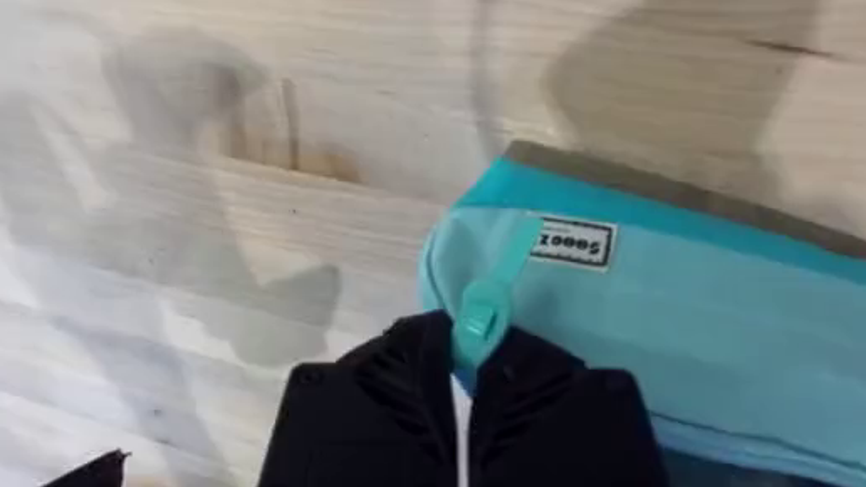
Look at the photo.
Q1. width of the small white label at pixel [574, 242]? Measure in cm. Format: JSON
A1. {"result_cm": 1.6}

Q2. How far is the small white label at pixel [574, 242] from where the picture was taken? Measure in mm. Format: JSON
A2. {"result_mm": 213}

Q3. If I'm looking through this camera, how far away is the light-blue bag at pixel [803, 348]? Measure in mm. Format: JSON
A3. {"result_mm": 205}

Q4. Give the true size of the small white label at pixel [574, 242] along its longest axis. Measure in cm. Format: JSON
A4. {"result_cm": 2.5}

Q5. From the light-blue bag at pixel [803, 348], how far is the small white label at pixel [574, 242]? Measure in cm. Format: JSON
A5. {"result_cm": 8.3}

